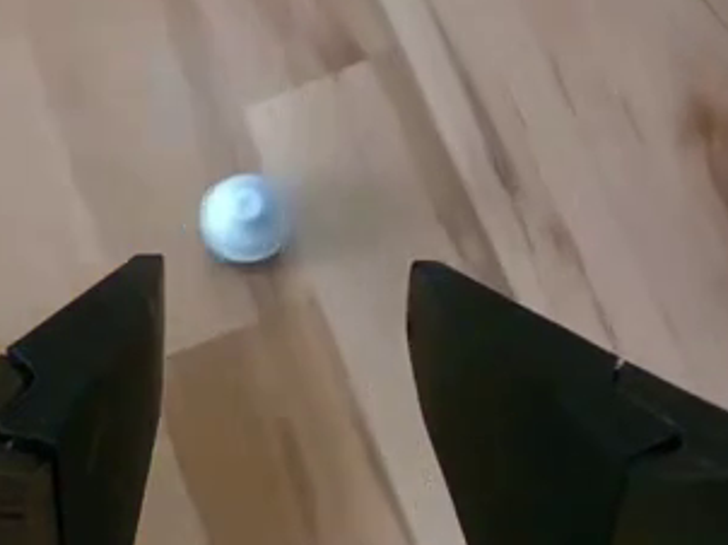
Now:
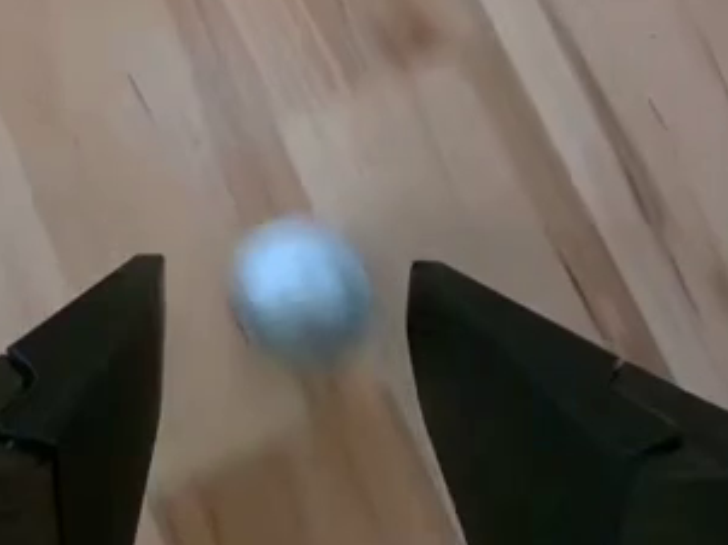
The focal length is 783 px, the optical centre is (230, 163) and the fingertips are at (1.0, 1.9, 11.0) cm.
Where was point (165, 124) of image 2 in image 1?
[163, 112]
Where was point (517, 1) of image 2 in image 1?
[420, 27]
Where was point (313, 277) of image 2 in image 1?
[263, 217]
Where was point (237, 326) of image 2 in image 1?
[206, 250]
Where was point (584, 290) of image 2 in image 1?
[453, 233]
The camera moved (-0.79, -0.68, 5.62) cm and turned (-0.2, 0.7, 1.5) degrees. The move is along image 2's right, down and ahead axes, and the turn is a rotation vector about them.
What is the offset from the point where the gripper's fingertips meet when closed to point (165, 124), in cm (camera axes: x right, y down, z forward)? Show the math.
Match in image 1: (163, 112)
Lens distortion: small
Without the rotation = (163, 112) rotated by (0.2, -0.7, -1.5) degrees = (152, 111)
Parallax in x = 152 - 165 = -13 px
Pixels from centre = 152 - 230 = -78 px
Depth = (focal length * move right - pixels from centre * move ahead) / parallax = (783 * (-0.79) - (-78) * 5.62) / (-13) = (-618.57 - (-438.36)) / (-13) = -180.21 / (-13) = 13.9 cm
Right of the camera = (x - centre x) * depth / focal length = (165 - 230) * 13.9 / 783 = -1.2 cm
Down from the camera = (y - centre y) * depth / focal length = (124 - 163) * 13.9 / 783 = -0.7 cm
Offset = (right, down, depth) - fingertips = (-1.2, -0.7, 13.9) - (1.0, 1.9, 11.0) = (-2.2, -2.6, 2.9) cm
Would closing now pinch that exact spot? no
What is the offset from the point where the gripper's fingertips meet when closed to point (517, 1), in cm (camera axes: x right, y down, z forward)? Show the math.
Match in image 1: (420, 27)
Lens distortion: small
Without the rotation = (420, 27) rotated by (0.2, -0.7, -1.5) degrees = (406, 20)
Parallax in x = 406 - 517 = -111 px
Pixels from centre = 406 - 230 = 176 px
Depth = (focal length * move right - pixels from centre * move ahead) / parallax = (783 * (-0.79) - 176 * 5.62) / (-111) = (-618.57 - 989.12) / (-111) = -1607.69 / (-111) = 14.5 cm
Right of the camera = (x - centre x) * depth / focal length = (517 - 230) * 14.5 / 783 = 5.3 cm
Down from the camera = (y - centre y) * depth / focal length = (1 - 163) * 14.5 / 783 = -3.0 cm
Offset = (right, down, depth) - fingertips = (5.3, -3.0, 14.5) - (1.0, 1.9, 11.0) = (4.3, -4.9, 3.5) cm
Would closing now pinch that exact spot? no
